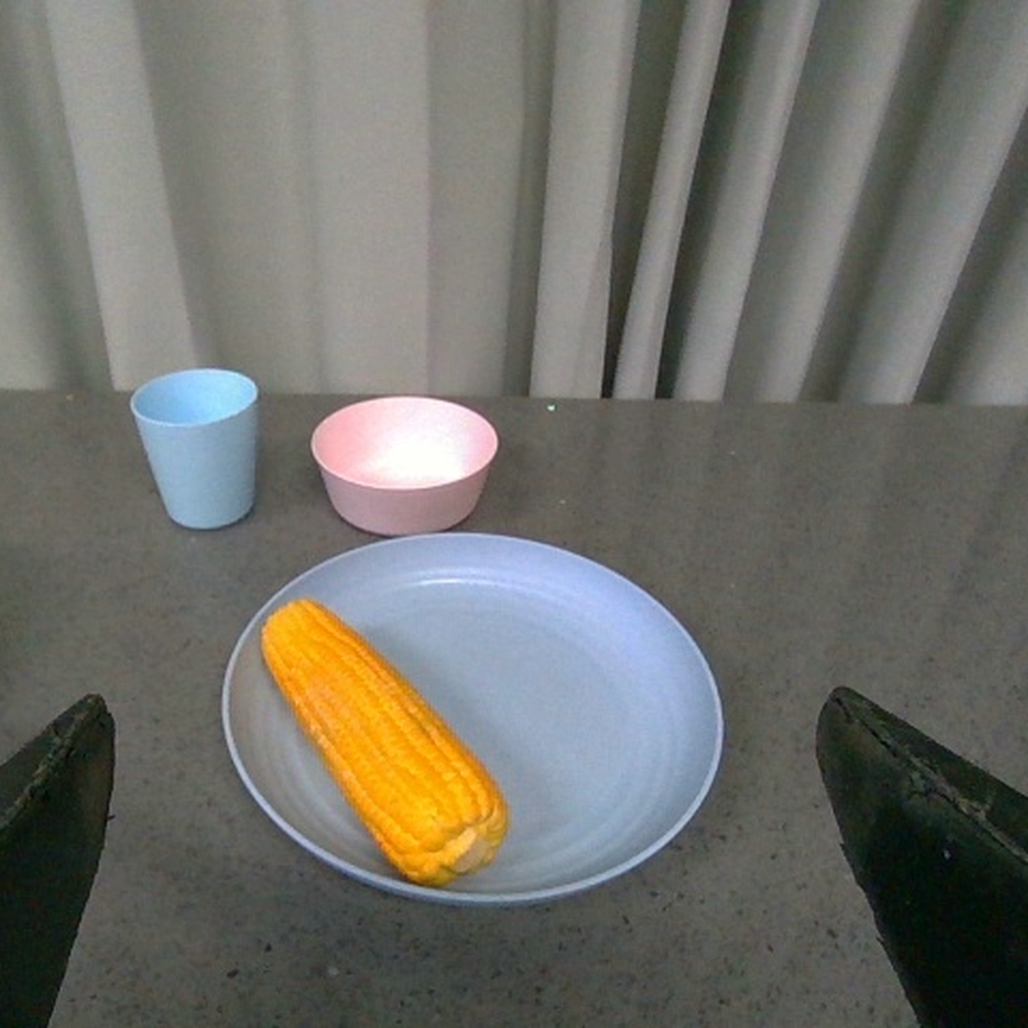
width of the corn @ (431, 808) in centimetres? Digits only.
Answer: 4.8
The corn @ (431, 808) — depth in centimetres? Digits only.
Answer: 31.5
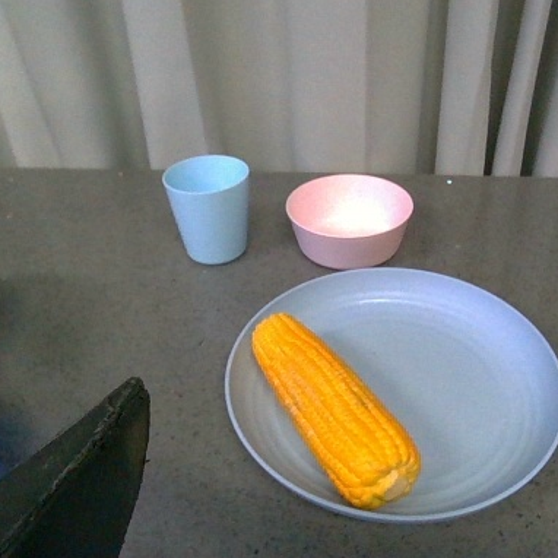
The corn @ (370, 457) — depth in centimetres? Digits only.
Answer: 31.2
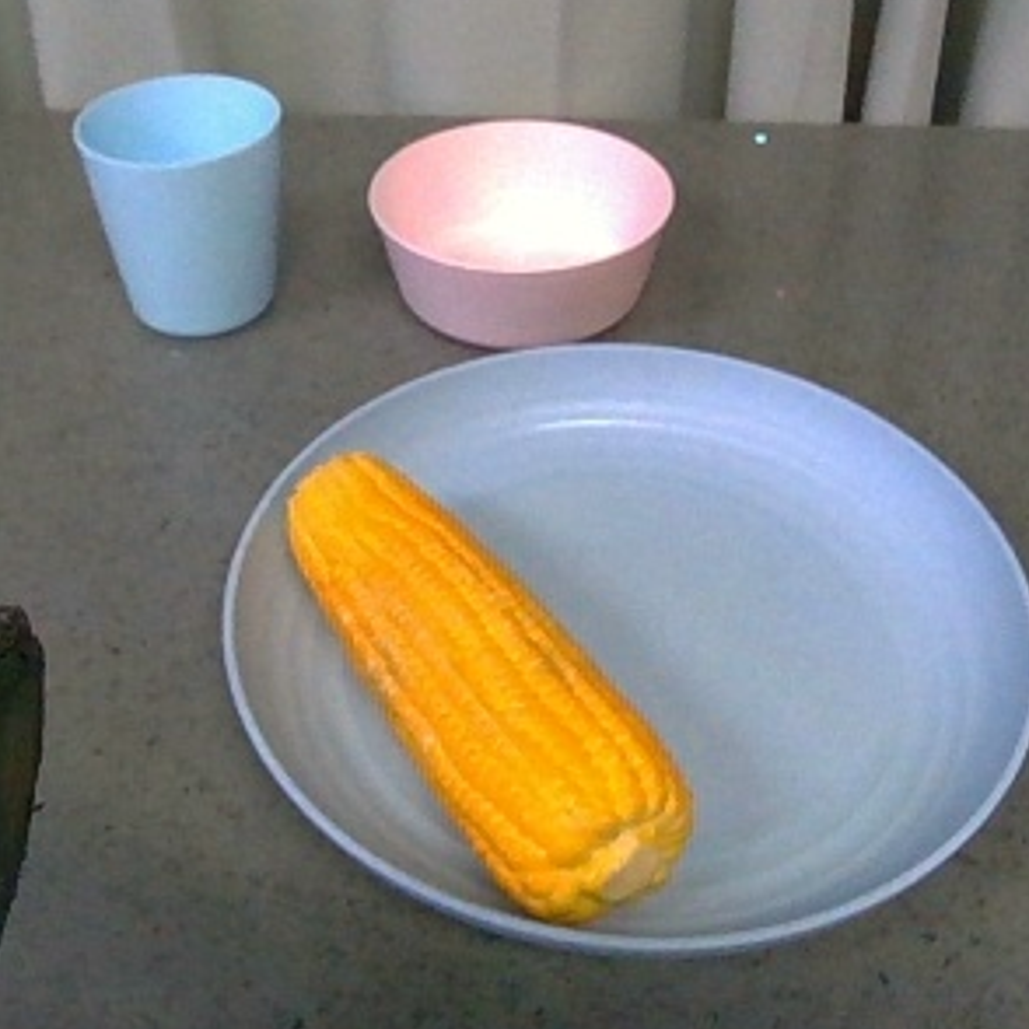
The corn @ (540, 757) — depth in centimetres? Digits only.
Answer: 32.0
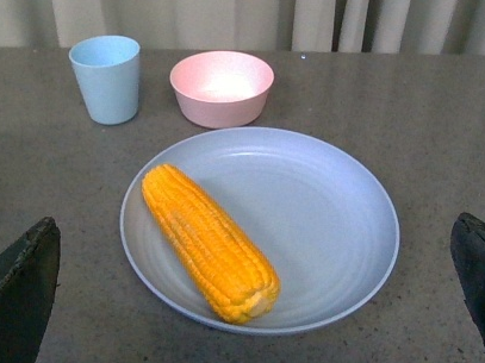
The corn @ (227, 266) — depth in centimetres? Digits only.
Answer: 32.2
